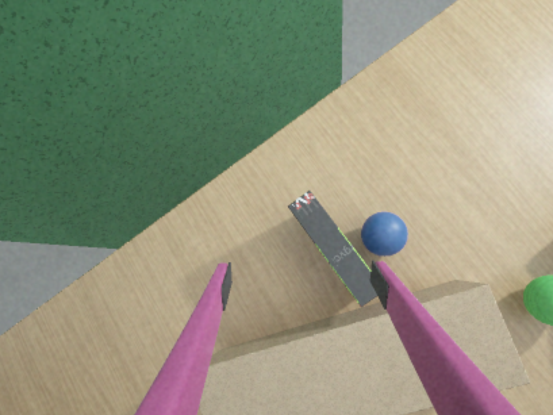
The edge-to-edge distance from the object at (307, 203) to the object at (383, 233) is 13 millimeters.
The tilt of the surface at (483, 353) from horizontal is 0 deg.
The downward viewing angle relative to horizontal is 75 deg.
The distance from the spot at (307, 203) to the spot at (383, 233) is 75 millimeters.
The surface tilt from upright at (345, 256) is 90 deg.
